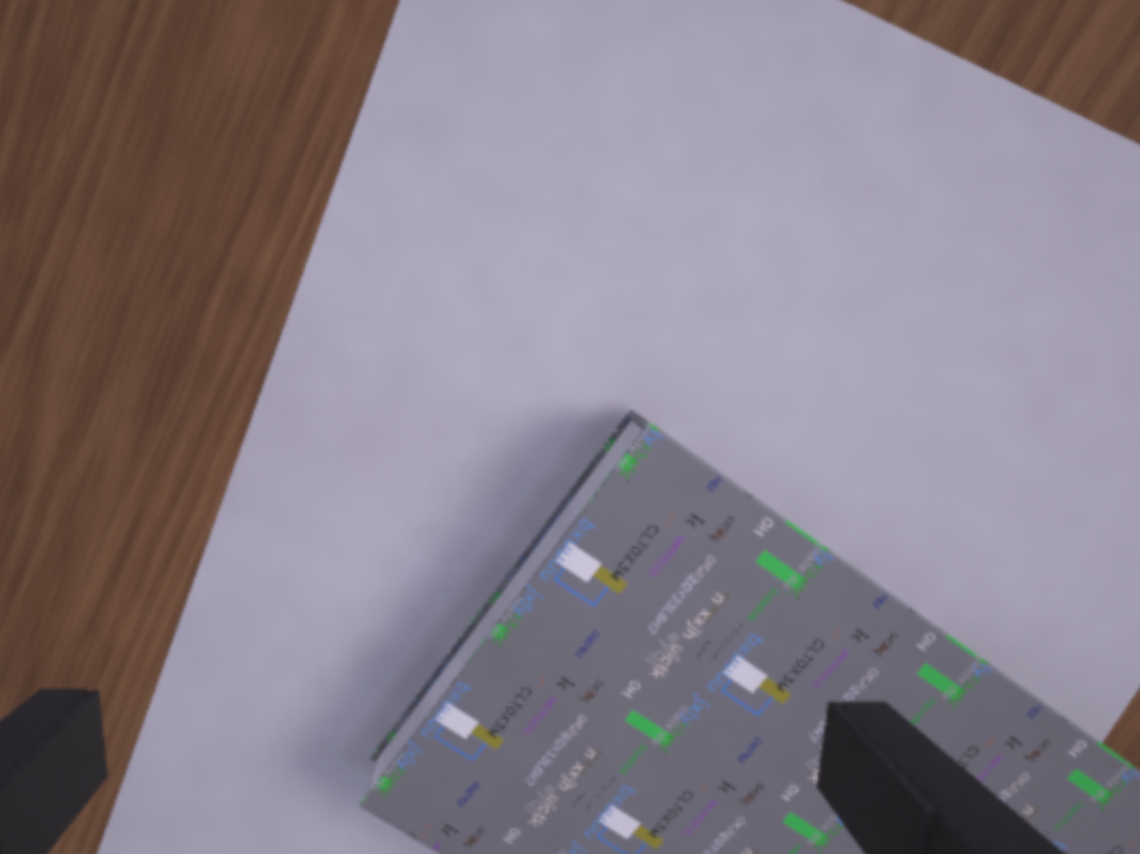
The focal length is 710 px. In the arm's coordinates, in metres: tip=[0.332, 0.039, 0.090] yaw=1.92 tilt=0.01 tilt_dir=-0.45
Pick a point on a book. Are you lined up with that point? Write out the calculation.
Book: at (707, 733)
Where the gripper would land: (469, 499)
Offset right in the image ≈ 0.070 m
Offset up in the image ≈ -0.062 m
Image right, in the arm's axes = (cos(yaw), sin(yaw)) = (cos(1.92), sin(1.92)) = (-0.342, 0.940)
Image up, in the arm's axes = (-sin(yaw), cos(yaw)) = (-0.940, -0.342)
Move = offset right · image right + offset up · image up = 0.070 · (-0.342, 0.940) + (-0.062) · (-0.940, -0.342) = (0.034, 0.087) m
New position = tip + move = (0.332, 0.039) + (0.034, 0.087) = (0.366, 0.126) m
Length of the move = √(0.034² + 0.087²) = 0.093 m
Lined up (within 0.02 m)? 0.093 ≥ 0.02, so no
